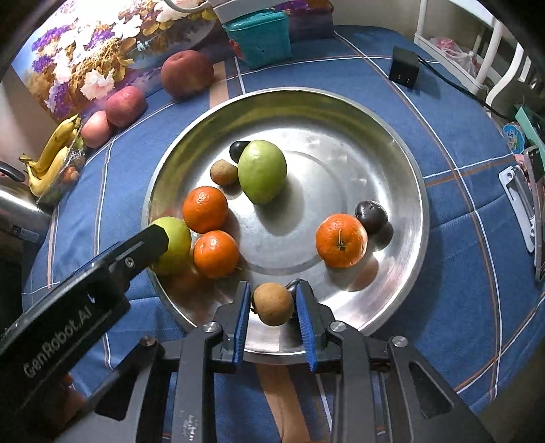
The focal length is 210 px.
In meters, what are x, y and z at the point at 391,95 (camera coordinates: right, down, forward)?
(0.146, -0.169, 0.181)

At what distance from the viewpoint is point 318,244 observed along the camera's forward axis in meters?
0.137

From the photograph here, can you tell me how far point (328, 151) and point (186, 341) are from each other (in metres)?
0.179

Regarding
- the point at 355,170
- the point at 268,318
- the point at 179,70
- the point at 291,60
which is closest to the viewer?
the point at 268,318

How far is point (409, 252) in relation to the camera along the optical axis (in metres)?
0.120

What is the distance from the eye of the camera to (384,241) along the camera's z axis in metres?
0.144

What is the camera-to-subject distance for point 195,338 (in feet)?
0.229

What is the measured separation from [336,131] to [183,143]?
14.6 centimetres

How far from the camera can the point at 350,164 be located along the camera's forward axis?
16.8cm

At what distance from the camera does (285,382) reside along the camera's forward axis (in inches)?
5.25

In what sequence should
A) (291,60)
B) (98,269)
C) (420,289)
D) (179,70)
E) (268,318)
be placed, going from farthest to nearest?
1. (291,60)
2. (179,70)
3. (420,289)
4. (268,318)
5. (98,269)

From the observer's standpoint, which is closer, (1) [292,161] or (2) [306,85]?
(1) [292,161]

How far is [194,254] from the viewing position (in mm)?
145

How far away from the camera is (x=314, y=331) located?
0.076 meters

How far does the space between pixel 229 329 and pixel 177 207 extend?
0.454 feet

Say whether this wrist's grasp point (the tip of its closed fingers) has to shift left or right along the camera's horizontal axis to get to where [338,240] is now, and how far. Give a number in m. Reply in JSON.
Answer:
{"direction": "right", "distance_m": 0.041}

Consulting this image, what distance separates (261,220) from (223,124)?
10.6 centimetres

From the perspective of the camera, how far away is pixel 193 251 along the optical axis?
5.73 inches

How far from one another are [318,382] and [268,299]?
0.289 feet

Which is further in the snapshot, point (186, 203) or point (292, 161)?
point (292, 161)

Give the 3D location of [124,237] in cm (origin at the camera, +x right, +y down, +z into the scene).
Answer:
(-16.9, 0.4, 19.6)

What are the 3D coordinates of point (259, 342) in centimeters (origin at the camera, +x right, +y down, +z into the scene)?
(-0.8, 7.2, 12.6)

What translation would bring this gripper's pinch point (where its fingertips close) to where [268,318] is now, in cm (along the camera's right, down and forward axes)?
(-0.3, 1.1, -1.8)

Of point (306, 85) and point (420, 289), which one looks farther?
point (306, 85)

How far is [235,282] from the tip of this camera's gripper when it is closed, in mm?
44

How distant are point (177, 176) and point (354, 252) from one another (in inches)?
6.55

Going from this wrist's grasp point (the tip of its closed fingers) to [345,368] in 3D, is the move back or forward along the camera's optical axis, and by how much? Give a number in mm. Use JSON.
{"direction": "back", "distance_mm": 74}
